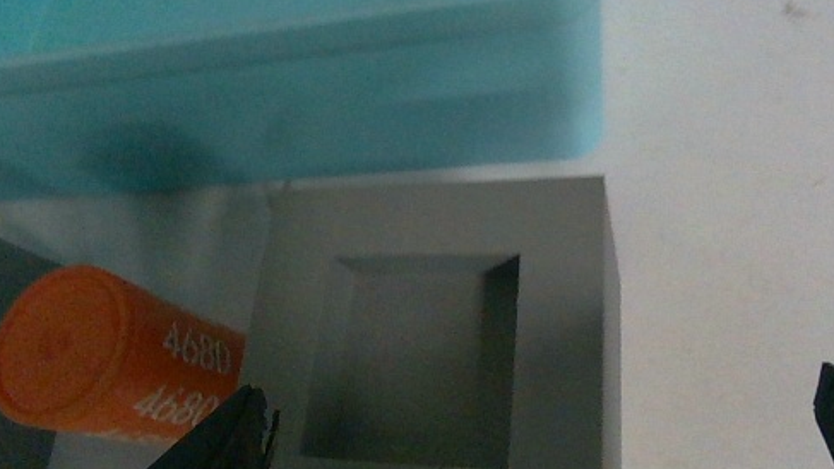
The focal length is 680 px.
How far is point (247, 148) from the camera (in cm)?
26.1
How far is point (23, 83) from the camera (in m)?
0.220
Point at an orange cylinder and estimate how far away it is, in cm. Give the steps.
Location: (98, 358)
Endpoints: (82, 432), (147, 293)
Apparent span = √((147 − 82)² + (432 − 293)²) = 153 px
Actual span ≈ 4.3 cm
Depth = focal length × actual span / apparent span = 680 × 4.3 / 153 = 19.1 cm
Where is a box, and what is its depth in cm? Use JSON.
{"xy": [158, 7], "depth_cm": 35.7}
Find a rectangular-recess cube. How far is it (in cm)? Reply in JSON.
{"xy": [435, 341], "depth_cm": 17.7}
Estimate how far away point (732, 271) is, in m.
0.235
